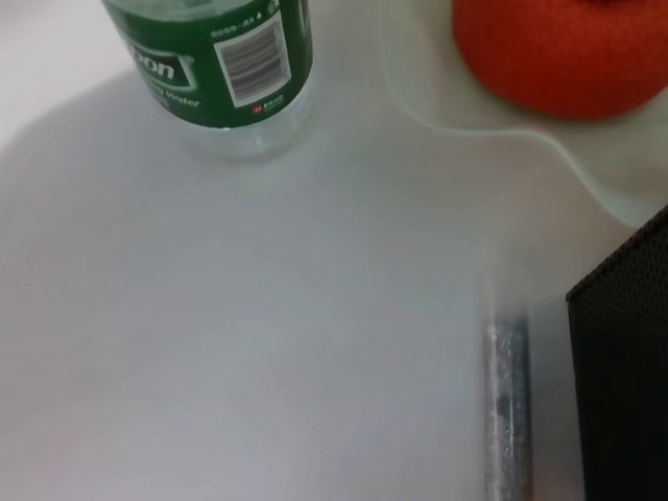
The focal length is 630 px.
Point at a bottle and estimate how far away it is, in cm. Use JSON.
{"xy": [225, 65], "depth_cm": 17.9}
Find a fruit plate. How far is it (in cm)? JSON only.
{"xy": [618, 157], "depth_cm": 23.3}
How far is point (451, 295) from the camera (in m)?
0.218
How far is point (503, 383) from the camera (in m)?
0.208
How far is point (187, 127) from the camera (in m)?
0.216
